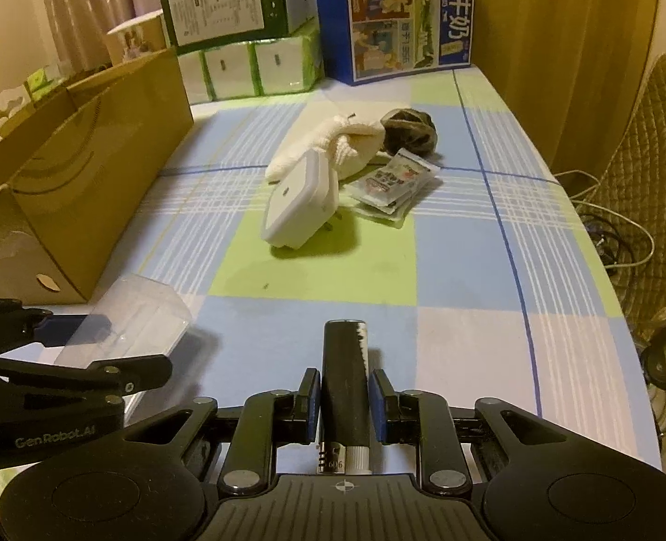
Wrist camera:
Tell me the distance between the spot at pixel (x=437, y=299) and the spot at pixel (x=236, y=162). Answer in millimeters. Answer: About 269 millimeters, straight-line.
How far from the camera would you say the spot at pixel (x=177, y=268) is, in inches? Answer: Roughly 10.5 inches from the viewpoint.
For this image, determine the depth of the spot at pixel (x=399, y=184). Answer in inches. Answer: The camera is 11.1 inches from the spot at pixel (x=399, y=184).
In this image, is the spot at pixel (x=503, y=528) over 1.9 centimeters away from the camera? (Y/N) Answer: Y
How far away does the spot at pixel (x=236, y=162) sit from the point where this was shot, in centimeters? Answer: About 37.2 centimeters.
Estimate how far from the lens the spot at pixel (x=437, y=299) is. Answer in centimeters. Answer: It's roughly 22.6 centimeters from the lens.
